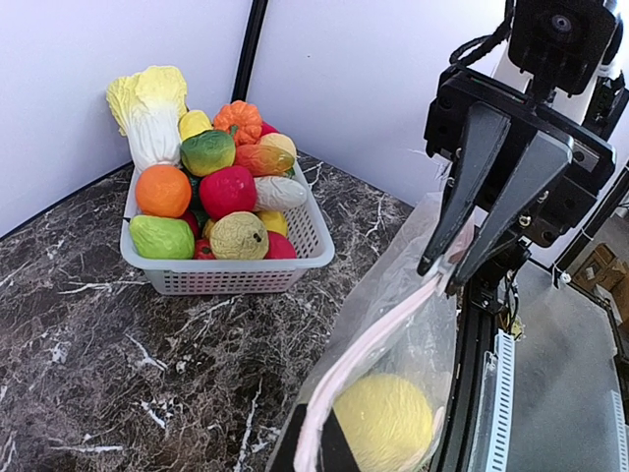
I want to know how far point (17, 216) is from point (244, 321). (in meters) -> 0.437 meters or so.
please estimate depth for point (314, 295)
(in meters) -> 0.506 meters from the camera.
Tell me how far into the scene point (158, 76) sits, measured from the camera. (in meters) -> I'd estimate 0.457 meters.
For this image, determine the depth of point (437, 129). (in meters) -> It's about 0.168 meters away.
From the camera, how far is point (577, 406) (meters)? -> Roughly 0.437 meters from the viewpoint.
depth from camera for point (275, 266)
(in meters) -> I'd estimate 0.383 meters.
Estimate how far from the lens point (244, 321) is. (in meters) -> It's about 0.437 meters away.
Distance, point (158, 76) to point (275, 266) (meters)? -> 0.358 meters or so.
